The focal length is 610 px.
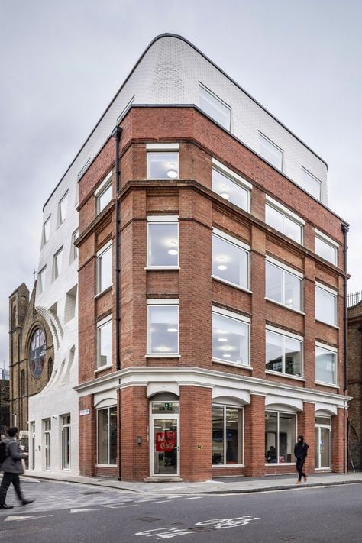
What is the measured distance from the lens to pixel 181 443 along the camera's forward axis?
64.7 ft

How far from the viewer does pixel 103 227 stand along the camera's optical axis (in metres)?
24.8

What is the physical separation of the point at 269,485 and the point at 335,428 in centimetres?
1186

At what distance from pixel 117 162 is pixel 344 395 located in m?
16.4

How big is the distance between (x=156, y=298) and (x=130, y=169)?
475cm

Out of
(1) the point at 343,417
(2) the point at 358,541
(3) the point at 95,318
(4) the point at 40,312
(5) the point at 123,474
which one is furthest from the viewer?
(4) the point at 40,312

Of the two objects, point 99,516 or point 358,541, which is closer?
point 358,541

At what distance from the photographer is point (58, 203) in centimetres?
3503

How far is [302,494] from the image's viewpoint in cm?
1505

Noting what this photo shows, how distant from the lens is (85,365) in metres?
25.8

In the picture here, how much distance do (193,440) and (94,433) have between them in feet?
19.3

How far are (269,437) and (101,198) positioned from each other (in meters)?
11.9

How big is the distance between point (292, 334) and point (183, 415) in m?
8.59

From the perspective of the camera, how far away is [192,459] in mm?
19562

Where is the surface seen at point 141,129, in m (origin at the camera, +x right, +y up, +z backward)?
(-1.41, 5.10, -21.97)

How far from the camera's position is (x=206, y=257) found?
71.3 feet

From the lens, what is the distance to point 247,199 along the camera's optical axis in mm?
24750

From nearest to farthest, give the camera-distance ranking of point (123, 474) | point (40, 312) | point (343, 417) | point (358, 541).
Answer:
point (358, 541), point (123, 474), point (343, 417), point (40, 312)

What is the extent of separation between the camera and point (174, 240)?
21438 millimetres

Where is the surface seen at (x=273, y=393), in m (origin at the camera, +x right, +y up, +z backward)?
(3.72, -4.90, -24.55)

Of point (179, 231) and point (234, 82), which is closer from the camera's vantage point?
point (179, 231)

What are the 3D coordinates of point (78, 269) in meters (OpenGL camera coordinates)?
(-4.65, 0.10, -27.69)

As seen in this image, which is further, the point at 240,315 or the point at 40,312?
the point at 40,312
